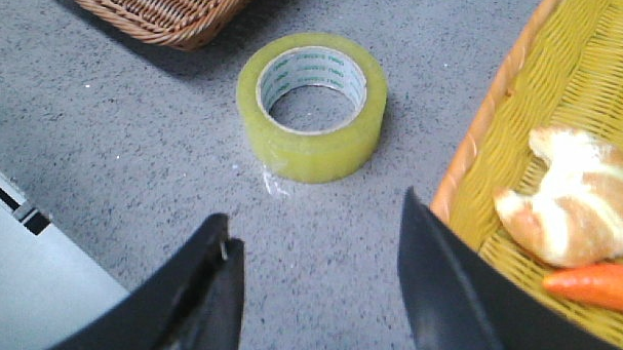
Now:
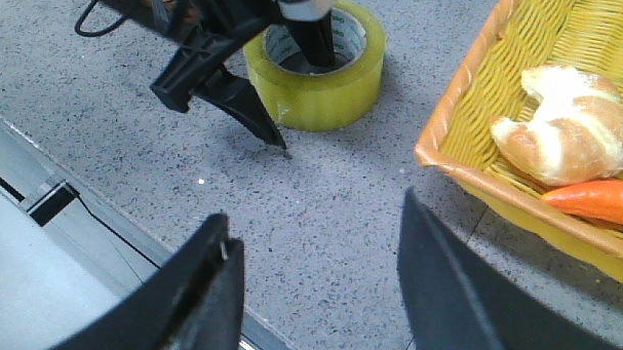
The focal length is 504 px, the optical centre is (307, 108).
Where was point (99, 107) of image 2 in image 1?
[86, 149]
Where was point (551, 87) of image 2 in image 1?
[560, 155]
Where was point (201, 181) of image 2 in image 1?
hidden
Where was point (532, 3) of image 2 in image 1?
[544, 48]
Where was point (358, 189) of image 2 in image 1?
[355, 252]
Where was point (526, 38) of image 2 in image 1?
[536, 87]
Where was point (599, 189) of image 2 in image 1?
[604, 276]
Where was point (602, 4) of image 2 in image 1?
[620, 40]
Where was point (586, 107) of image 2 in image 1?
[596, 187]
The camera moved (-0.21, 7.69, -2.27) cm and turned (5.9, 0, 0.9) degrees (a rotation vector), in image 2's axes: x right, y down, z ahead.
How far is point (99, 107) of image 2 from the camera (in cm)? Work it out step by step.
In image 1: (86, 149)
Lens distortion: small
Corrected for the turn = (86, 149) rotated by (-5.9, 0, -0.9) degrees = (84, 205)
Disparity in y = 205 − 107 = 98 px
Pixels from centre = 205 − 108 = 97 px
Depth = (focal length × move down − pixels from centre × move ahead) / disparity = (504 × 7.69 − 97 × (-2.27)) / 98 = (3875.76 − (-220.19)) / 98 = 4095.95 / 98 = 41.8 cm
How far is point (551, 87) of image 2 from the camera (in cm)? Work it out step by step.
In image 1: (560, 155)
Lens distortion: small
Corrected for the turn = (560, 155) rotated by (-5.9, 0, -0.9) degrees = (565, 204)
Disparity in y = 204 − 87 = 117 px
Pixels from centre = 204 − 108 = 96 px
Depth = (focal length × move down − pixels from centre × move ahead) / disparity = (504 × 7.69 − 96 × (-2.27)) / 117 = (3875.76 − (-217.92)) / 117 = 4093.68 / 117 = 35.0 cm
